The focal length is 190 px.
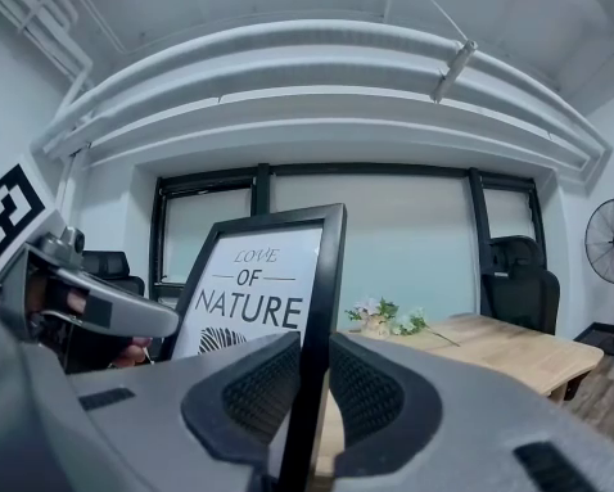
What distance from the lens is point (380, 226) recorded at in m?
1.311

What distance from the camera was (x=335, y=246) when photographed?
0.426 feet

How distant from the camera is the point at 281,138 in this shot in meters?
1.027

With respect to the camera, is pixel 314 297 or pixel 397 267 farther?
pixel 397 267

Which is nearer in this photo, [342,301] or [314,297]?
[314,297]

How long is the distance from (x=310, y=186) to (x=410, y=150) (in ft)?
2.411

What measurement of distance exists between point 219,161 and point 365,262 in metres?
1.228

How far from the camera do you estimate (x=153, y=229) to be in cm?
129.7

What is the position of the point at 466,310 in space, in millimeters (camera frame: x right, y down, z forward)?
(1244, 516, 1212)

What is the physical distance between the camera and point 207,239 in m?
0.183

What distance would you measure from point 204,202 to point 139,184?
52.9 centimetres

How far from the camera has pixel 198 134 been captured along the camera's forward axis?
1.074m

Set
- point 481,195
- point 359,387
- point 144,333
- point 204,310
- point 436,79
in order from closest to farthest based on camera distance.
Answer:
1. point 359,387
2. point 144,333
3. point 204,310
4. point 436,79
5. point 481,195

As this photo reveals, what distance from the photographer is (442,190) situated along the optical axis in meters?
1.309

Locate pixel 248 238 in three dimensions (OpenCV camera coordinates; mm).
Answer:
(-50, -6, 163)

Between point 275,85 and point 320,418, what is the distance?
3.894ft

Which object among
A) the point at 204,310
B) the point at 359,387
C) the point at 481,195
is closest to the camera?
the point at 359,387

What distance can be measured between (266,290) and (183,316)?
0.086 metres

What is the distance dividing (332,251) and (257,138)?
1.150 meters

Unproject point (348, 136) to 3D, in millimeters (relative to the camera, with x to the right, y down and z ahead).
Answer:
(240, -634, 1012)

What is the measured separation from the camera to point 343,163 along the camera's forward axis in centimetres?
130.3

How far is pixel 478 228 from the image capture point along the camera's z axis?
1.197 meters

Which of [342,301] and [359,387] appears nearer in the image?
[359,387]
